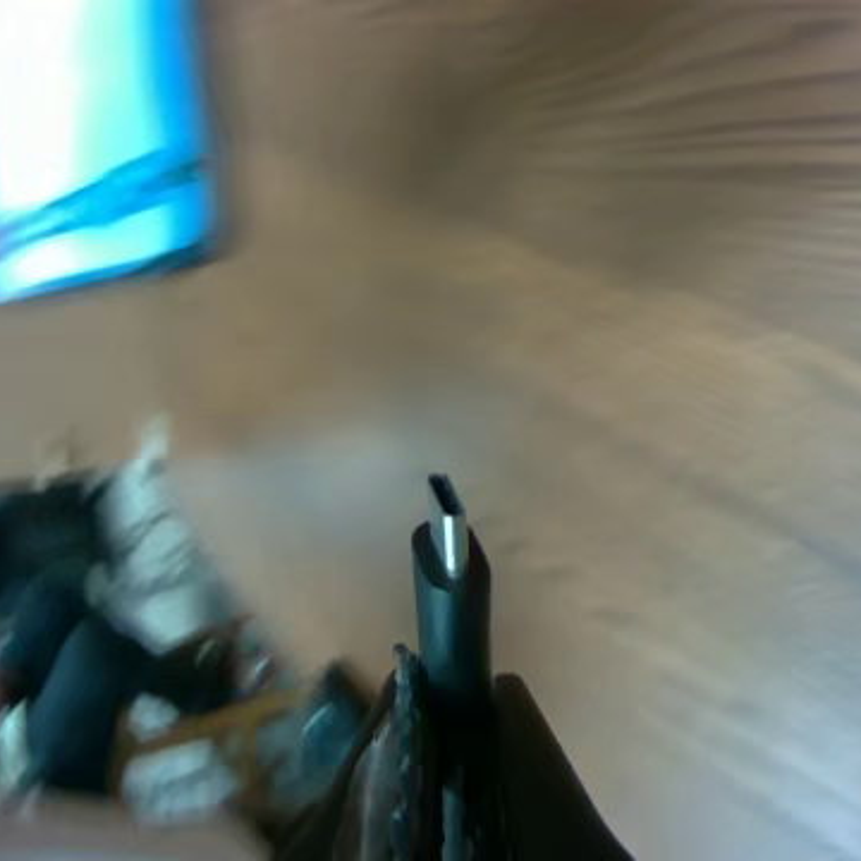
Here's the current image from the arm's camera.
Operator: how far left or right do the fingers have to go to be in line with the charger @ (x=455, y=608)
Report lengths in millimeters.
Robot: 2 millimeters left
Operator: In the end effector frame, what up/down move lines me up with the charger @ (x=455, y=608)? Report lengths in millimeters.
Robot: 19 millimeters up
